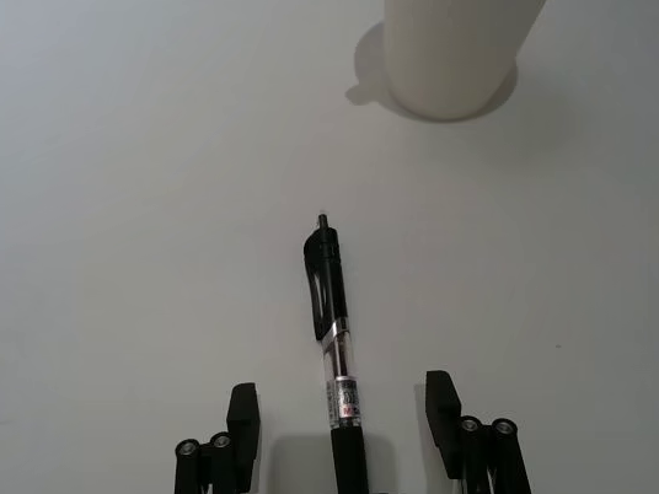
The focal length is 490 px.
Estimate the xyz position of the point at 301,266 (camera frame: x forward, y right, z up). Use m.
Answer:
(0.232, -0.013, -0.009)

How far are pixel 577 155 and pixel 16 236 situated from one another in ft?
0.958

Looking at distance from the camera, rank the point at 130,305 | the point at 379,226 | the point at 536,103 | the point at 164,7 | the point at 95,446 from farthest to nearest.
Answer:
the point at 164,7 > the point at 536,103 > the point at 379,226 > the point at 130,305 > the point at 95,446

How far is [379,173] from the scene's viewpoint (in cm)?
25.4

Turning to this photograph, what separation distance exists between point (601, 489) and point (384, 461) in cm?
8.7

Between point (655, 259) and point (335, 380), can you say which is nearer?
point (335, 380)

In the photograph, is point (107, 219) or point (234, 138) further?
point (234, 138)

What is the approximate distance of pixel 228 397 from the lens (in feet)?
0.677

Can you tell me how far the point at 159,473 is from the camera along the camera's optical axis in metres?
0.193

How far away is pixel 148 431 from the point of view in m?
0.199

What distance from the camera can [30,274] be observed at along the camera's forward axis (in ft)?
0.737

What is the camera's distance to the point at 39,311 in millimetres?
217

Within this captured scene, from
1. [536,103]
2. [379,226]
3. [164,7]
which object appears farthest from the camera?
[164,7]

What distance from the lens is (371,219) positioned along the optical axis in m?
0.243

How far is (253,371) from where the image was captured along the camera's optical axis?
211 mm

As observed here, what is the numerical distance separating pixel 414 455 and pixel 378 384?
31 millimetres

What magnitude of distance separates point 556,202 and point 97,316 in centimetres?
23.0

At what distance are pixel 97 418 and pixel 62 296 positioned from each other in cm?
5.9

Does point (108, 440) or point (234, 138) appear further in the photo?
point (234, 138)

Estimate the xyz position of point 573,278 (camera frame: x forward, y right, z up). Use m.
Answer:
(0.232, 0.116, -0.015)

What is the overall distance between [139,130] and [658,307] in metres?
0.275

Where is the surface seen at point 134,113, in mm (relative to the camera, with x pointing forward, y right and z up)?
(266, -109, 75)

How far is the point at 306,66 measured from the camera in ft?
0.933
